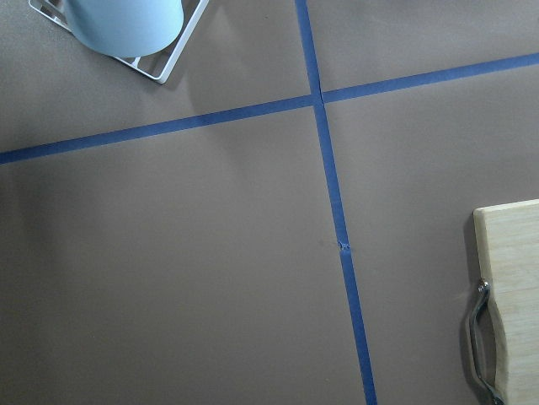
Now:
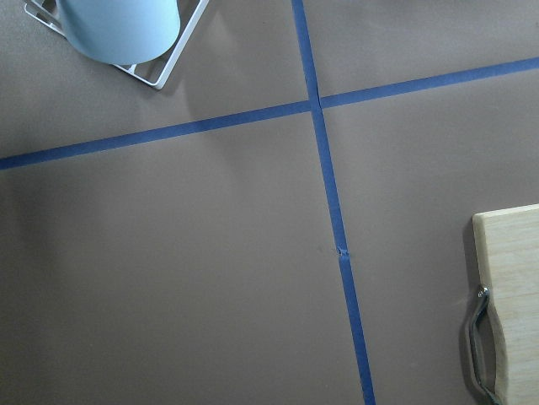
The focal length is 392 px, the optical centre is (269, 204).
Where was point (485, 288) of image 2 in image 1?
[486, 283]
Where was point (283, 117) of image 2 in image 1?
[285, 112]
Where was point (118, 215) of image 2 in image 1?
[120, 209]
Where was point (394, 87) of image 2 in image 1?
[396, 82]
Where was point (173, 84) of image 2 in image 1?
[176, 79]
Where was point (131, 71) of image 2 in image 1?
[135, 65]
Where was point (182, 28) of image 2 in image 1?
[185, 21]
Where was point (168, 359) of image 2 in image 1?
[170, 352]
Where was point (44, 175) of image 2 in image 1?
[47, 169]
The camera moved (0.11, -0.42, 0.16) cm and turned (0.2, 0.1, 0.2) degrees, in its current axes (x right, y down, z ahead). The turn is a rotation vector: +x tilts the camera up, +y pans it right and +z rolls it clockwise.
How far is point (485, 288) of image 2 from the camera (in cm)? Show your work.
Same point in image 1: (486, 283)
Lens distortion: small
Corrected for the turn = (486, 283) rotated by (-0.2, -0.1, -0.2) degrees = (486, 284)
Shift in y = 284 - 288 = -4 px, too small to triangulate
Depth ≈ 33.1 cm
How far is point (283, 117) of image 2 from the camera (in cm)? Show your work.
Same point in image 1: (285, 112)
Lens distortion: small
Corrected for the turn = (285, 112) rotated by (-0.2, -0.1, -0.2) degrees = (284, 113)
Shift in y = 113 - 117 = -4 px, too small to triangulate
Depth ≈ 34.0 cm
